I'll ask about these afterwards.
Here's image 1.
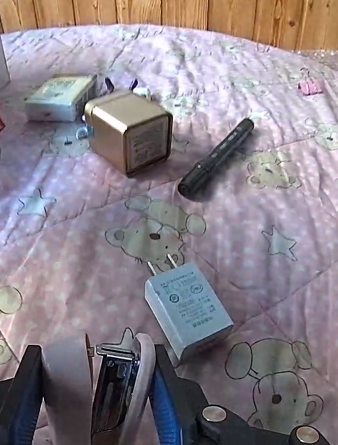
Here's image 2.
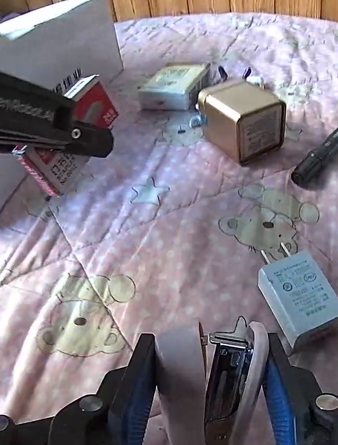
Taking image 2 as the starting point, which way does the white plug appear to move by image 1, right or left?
left
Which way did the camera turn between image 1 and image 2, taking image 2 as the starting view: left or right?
right
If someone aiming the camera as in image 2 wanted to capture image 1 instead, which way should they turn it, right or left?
right
